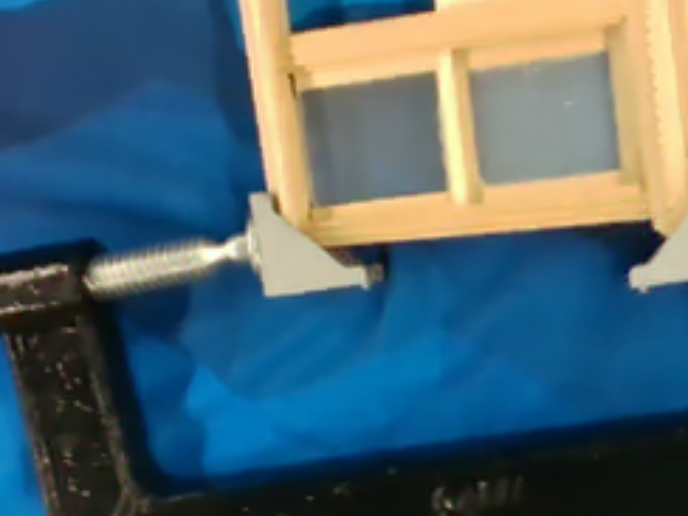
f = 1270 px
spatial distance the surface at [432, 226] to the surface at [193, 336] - 99 millimetres
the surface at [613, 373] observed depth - 419 millimetres
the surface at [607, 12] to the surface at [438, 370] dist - 132 millimetres
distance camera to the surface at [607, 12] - 399 millimetres
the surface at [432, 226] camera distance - 420 millimetres
